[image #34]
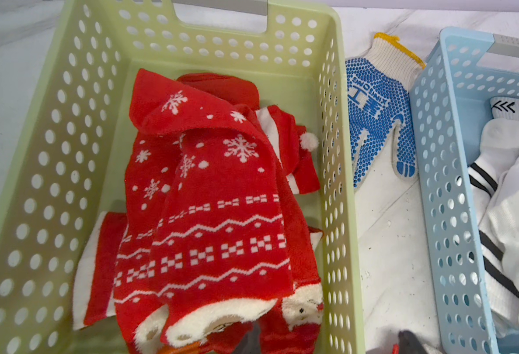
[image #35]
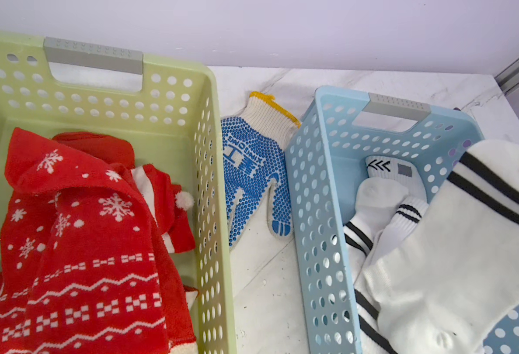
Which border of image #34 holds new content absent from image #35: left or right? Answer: left
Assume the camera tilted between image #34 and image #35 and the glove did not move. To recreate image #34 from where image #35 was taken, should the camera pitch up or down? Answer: down
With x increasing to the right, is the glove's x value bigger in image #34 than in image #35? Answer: yes
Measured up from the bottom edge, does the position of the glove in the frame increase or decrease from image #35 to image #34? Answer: increase
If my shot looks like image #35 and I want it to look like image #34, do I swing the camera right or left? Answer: left
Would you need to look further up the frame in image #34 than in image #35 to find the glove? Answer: yes
